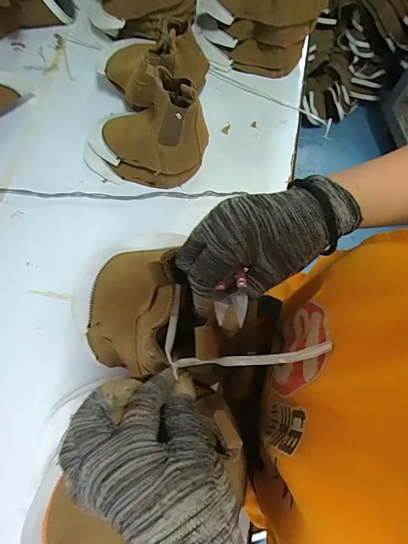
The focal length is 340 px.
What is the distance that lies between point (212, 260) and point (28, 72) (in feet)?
2.728

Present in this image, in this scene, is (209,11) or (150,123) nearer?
(150,123)

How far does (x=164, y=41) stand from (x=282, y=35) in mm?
281

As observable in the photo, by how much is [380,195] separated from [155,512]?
271 millimetres

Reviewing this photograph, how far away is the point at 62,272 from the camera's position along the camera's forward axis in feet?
2.143

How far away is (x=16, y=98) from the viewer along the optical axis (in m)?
0.727

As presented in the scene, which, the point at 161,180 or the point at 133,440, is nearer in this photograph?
the point at 133,440

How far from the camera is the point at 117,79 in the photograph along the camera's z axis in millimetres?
715

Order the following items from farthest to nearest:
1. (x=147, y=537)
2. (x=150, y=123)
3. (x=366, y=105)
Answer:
1. (x=366, y=105)
2. (x=150, y=123)
3. (x=147, y=537)

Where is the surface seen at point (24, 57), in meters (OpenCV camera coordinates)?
(-0.430, -0.515, 0.820)

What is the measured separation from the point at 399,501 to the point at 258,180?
0.619 metres

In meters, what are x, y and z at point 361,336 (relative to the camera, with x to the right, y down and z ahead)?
(0.100, 0.041, 0.219)

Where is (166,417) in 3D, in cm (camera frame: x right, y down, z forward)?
(-2.7, 10.4, 24.5)

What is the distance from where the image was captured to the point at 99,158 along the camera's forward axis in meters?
0.702

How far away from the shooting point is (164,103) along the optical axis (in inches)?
22.75

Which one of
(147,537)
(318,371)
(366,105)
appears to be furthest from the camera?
(366,105)

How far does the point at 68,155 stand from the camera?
2.454ft

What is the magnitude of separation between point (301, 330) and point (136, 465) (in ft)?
0.504

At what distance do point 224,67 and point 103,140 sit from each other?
1.131 feet

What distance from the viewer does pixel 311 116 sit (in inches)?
65.51

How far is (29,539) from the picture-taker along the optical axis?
32.7 centimetres

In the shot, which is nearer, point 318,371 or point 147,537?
point 147,537

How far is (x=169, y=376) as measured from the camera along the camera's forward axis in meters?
0.255
